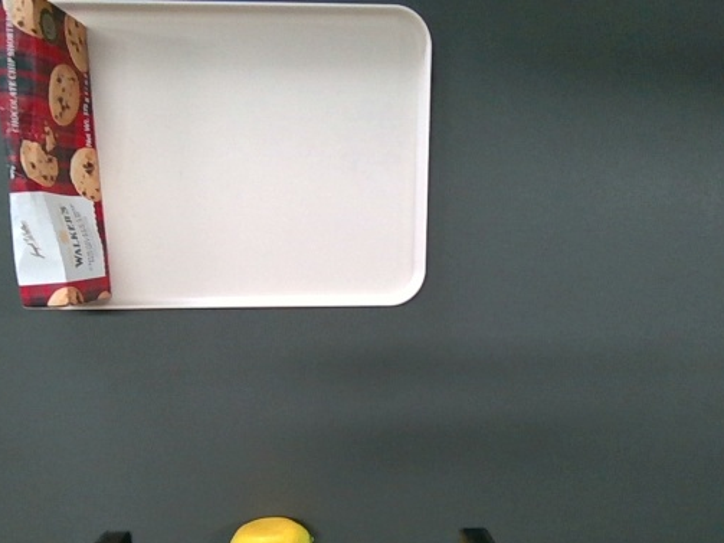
**What planar nudge makes the fingers point straight at the tray seen at (288, 160)?**
Left 2.8 centimeters / up 17.0 centimeters.

**Which way to the box seen at (49, 160) from the tool tip, left or right?**
Left.

**what depth is the box seen at (49, 160) at**
45.7 centimeters.

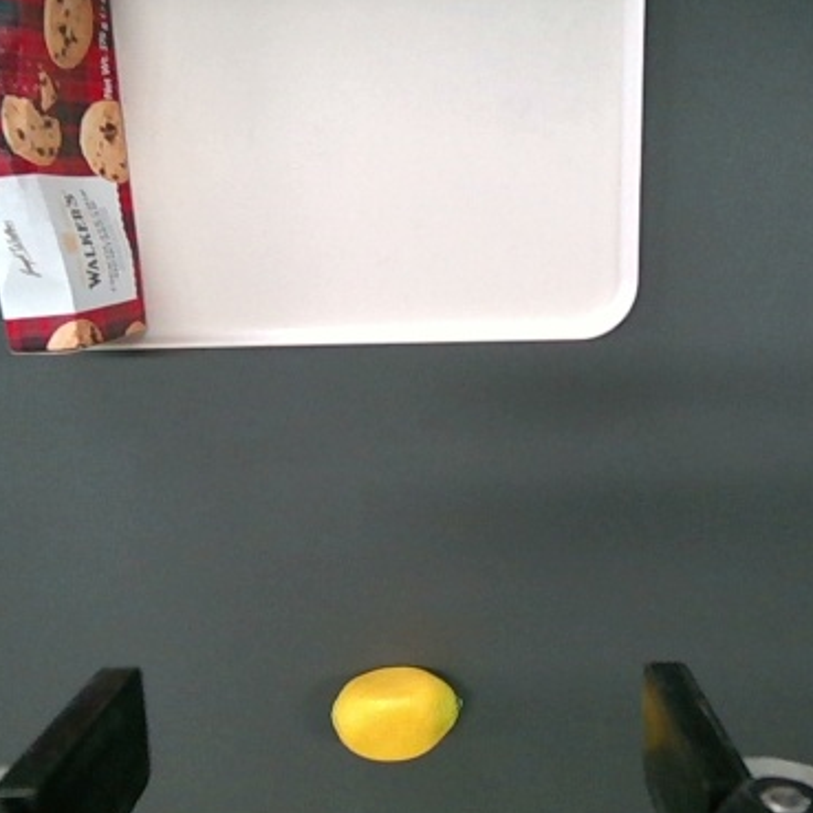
**what depth is the lemon seen at (395, 714) at**
55.5 centimeters.

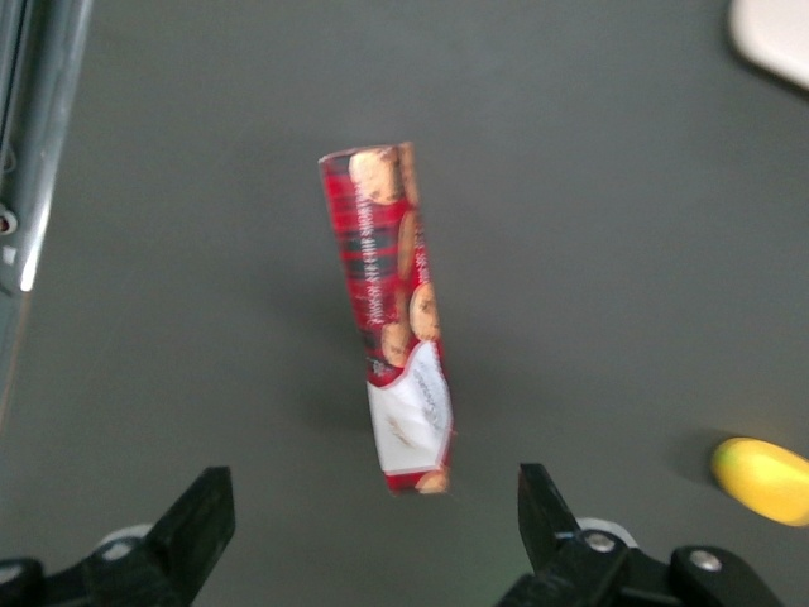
**what depth is the tray seen at (772, 36) at**
31.7 centimeters.

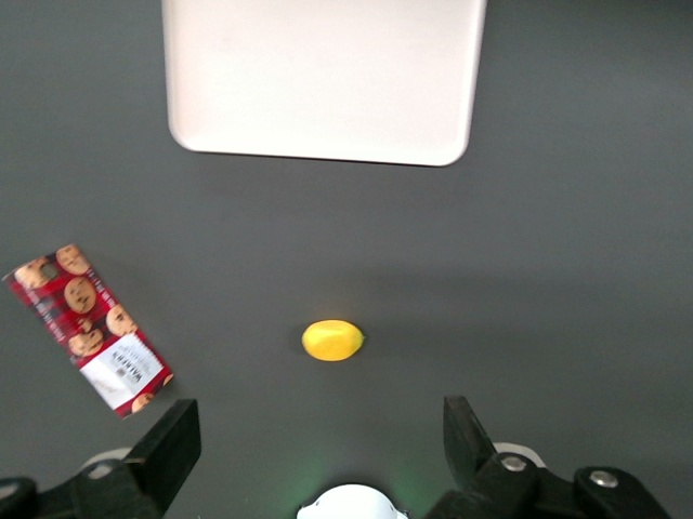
**what depth is the lemon seen at (334, 340) at**
58.0 centimeters.

